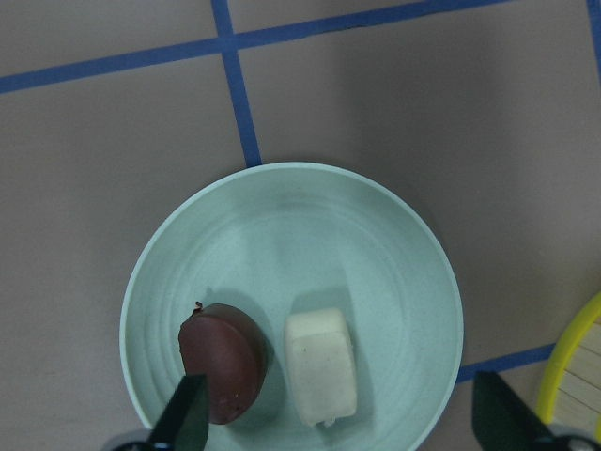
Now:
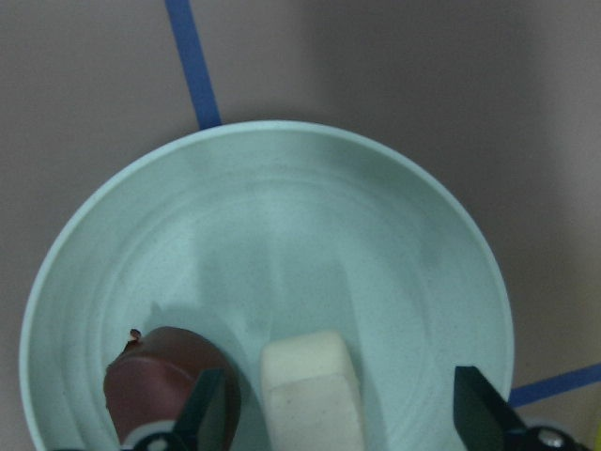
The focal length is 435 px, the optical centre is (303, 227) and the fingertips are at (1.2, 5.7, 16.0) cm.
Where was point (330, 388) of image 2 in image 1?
[332, 341]
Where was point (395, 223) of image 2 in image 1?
[381, 236]
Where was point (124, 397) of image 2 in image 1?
[192, 345]
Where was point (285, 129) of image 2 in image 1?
[305, 168]
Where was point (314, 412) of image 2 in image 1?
[321, 359]
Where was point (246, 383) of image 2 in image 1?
[271, 349]
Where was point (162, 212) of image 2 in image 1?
[218, 223]
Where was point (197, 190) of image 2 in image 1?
[243, 208]
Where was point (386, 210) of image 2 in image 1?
[374, 227]
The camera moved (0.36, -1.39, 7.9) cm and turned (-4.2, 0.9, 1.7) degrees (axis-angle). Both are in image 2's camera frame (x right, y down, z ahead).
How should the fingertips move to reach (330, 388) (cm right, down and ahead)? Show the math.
Match in image 1: (332, 341)
Lens distortion: small
Without the rotation = (332, 341) rotated by (4.2, -0.9, -1.7) degrees = (328, 307)
Disparity in y = 307 - 388 = -81 px
Pixels from centre = 307 - 227 = 80 px
Depth = (focal length * move down - pixels from centre * move ahead) / disparity = (435 * (-1.39) - 80 * 7.9) / (-81) = (-604.65 - 632) / (-81) = -1236.65 / (-81) = 15.3 cm
Right of the camera = (x - centre x) * depth / focal length = (330 - 303) * 15.3 / 435 = 0.9 cm
Down from the camera = (y - centre y) * depth / focal length = (388 - 227) * 15.3 / 435 = 5.7 cm
From the fingertips = (right, down, depth) - fingertips = (0.9, 5.7, 15.3) - (1.2, 5.7, 16.0) = (-0.3, 0.0, -0.7) cm
Between the fingers? yes
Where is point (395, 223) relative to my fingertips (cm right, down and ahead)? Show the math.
Match in image 1: (381, 236)
Lens distortion: small
Without the rotation = (381, 236) rotated by (4.2, -0.9, -1.7) degrees = (374, 202)
Disparity in x = 374 - 395 = -21 px
Pixels from centre = 374 - 303 = 71 px
Depth = (focal length * move right - pixels from centre * move ahead) / disparity = (435 * 0.36 - 71 * 7.9) / (-21) = (156.6 - 560.9) / (-21) = -404.3 / (-21) = 19.3 cm
Right of the camera = (x - centre x) * depth / focal length = (395 - 303) * 19.3 / 435 = 4.1 cm
Down from the camera = (y - centre y) * depth / focal length = (223 - 227) * 19.3 / 435 = -0.2 cm
From the fingertips = (right, down, depth) - fingertips = (4.1, -0.2, 19.3) - (1.2, 5.7, 16.0) = (2.9, -5.9, 3.3) cm
Between the fingers? no
